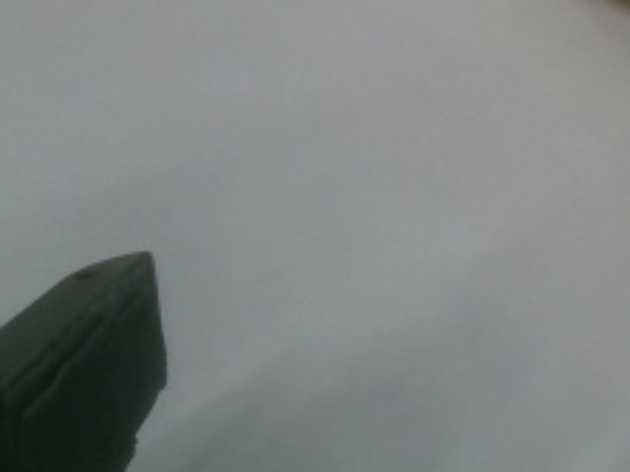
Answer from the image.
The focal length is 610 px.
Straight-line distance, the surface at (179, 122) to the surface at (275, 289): 57 mm.
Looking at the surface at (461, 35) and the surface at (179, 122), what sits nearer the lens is the surface at (179, 122).
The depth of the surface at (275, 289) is 143 mm.
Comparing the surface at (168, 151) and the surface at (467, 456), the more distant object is the surface at (168, 151).
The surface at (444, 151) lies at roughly 173 mm from the camera.
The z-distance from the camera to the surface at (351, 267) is 148 mm.
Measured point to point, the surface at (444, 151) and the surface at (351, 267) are 49 mm apart.
